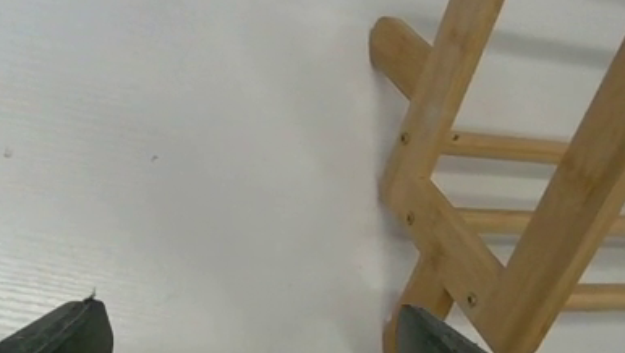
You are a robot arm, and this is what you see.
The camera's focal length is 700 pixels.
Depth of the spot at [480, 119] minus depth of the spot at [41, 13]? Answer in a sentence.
The spot at [480, 119] sits 108 mm further back.
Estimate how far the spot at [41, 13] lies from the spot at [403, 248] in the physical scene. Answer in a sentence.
I get 247 mm.
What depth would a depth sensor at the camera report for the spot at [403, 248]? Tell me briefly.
Approximately 434 mm.
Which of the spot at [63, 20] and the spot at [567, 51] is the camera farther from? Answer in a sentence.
The spot at [567, 51], it's more distant.
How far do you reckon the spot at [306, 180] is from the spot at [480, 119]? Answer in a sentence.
My estimate is 138 mm.
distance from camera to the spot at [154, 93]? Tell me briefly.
390 mm or so.
